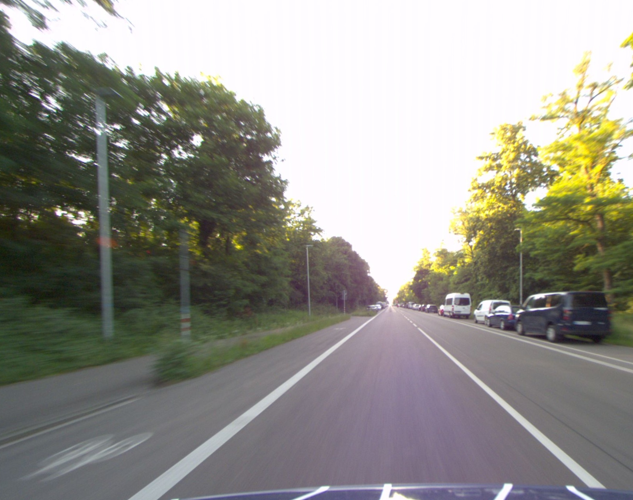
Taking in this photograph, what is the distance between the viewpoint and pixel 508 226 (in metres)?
33.6

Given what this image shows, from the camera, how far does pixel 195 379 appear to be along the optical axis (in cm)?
871

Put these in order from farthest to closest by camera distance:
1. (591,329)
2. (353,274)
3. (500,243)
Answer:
1. (353,274)
2. (500,243)
3. (591,329)

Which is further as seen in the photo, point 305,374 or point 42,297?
point 42,297

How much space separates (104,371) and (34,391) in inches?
92.4

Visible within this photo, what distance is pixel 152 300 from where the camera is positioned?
18.9 m

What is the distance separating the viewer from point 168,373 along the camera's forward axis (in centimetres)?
852

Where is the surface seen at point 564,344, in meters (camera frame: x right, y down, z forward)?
(9.85, 3.62, 12.12)

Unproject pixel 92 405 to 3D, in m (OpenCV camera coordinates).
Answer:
(-3.99, 2.89, 7.11)

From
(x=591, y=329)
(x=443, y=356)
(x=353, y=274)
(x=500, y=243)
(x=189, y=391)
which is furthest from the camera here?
(x=353, y=274)

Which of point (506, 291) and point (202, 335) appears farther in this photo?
point (506, 291)

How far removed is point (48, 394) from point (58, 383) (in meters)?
1.18

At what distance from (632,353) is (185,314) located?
18382 millimetres

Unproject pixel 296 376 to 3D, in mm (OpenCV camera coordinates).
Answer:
(-442, 3020, 8400)

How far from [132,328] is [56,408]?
27.4 ft

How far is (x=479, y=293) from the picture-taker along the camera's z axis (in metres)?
48.1

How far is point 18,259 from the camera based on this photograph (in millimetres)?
14386

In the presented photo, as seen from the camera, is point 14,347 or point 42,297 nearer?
point 14,347

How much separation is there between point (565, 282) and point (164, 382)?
28.9m

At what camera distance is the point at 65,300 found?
1581 centimetres

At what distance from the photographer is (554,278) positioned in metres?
26.2

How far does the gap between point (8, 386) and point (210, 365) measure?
3.86m

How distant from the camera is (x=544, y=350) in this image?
10.4 m
